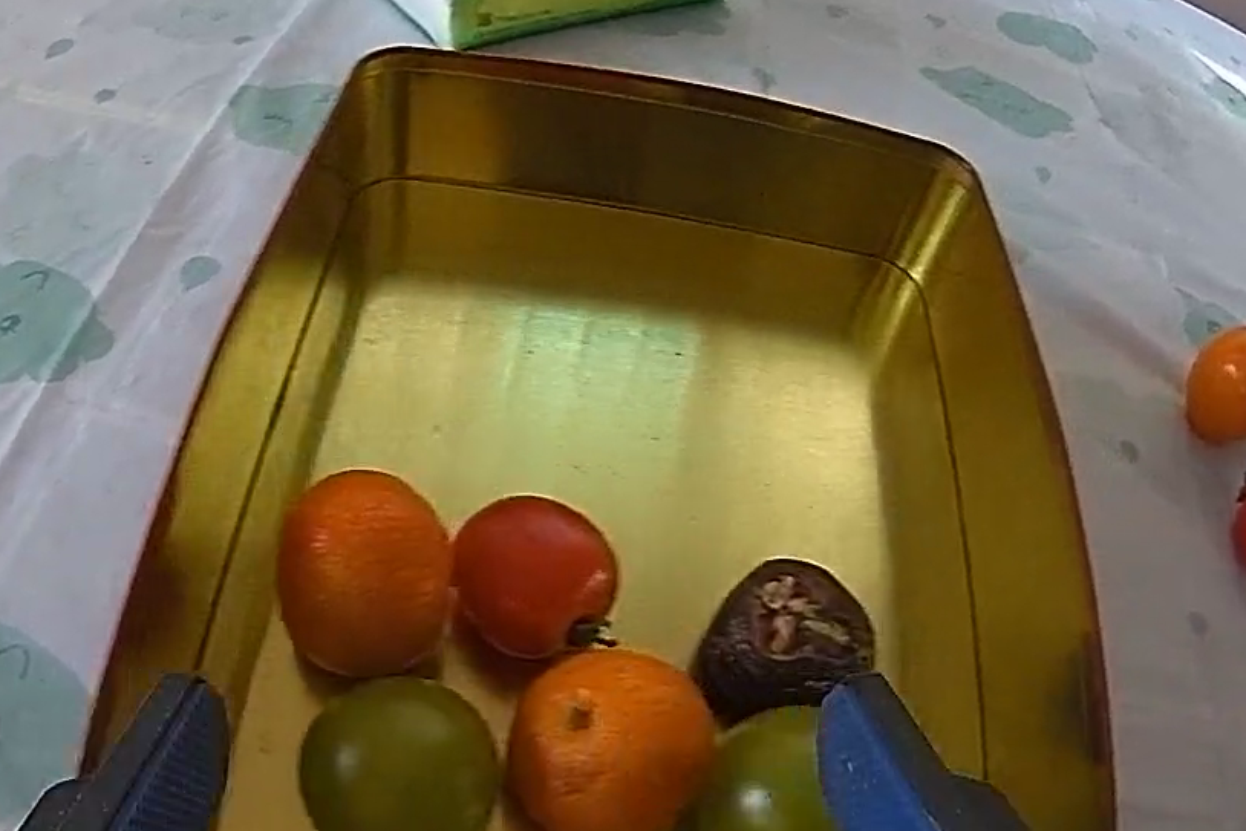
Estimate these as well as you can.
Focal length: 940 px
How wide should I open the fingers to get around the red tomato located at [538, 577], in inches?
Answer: 1.3 inches
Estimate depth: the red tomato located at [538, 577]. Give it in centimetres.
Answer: 18.0 centimetres
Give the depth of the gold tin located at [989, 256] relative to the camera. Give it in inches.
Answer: 8.7 inches
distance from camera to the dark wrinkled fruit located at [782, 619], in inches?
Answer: 7.2 inches
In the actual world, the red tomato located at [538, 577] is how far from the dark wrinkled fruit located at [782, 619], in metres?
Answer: 0.051 metres
